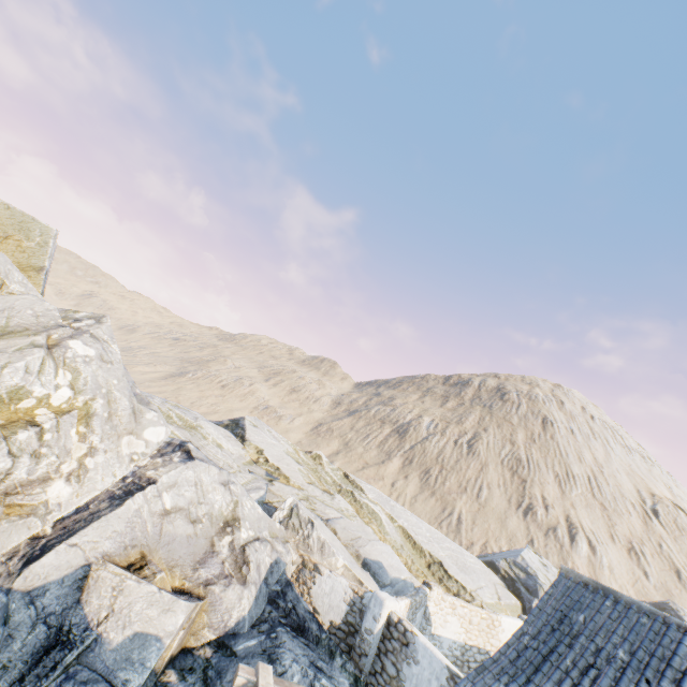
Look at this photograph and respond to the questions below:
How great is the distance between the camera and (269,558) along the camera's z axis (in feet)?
36.8

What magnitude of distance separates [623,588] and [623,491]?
24.6 metres

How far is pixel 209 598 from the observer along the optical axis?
916 cm

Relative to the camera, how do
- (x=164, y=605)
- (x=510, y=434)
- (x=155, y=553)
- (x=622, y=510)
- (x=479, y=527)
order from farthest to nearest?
1. (x=510, y=434)
2. (x=622, y=510)
3. (x=479, y=527)
4. (x=155, y=553)
5. (x=164, y=605)

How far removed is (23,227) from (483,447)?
229 feet

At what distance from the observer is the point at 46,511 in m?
7.79

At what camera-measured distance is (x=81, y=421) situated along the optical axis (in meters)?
9.23

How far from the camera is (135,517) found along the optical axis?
907 centimetres

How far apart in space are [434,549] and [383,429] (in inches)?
2053

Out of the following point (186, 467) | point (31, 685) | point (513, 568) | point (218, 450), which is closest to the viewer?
point (31, 685)

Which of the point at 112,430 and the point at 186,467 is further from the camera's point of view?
the point at 186,467

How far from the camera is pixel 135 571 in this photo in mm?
8406

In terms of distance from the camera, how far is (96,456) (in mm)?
8875

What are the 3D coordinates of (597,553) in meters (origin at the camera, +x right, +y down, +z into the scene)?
(34.20, 28.27, 46.28)

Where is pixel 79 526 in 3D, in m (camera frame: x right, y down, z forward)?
(-6.26, 4.35, 8.16)

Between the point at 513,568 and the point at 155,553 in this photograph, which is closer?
the point at 155,553

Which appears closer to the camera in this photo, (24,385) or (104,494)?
(24,385)

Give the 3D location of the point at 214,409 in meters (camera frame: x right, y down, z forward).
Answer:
(-26.38, 13.47, 70.06)

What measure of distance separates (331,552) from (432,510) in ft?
144

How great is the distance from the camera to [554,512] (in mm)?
52406

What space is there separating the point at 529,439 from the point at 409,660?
232ft

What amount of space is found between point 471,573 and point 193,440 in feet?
61.1

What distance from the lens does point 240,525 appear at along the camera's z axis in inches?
436
